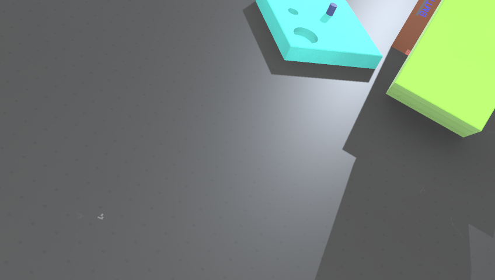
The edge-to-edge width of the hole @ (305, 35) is 16 millimetres.
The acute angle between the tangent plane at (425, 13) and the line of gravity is 0 deg.
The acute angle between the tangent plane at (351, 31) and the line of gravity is 90 deg.
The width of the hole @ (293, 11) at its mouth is 7 millimetres.
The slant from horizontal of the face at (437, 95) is 48 deg.
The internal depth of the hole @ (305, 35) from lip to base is 3 millimetres.
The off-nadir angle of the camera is 50 deg.
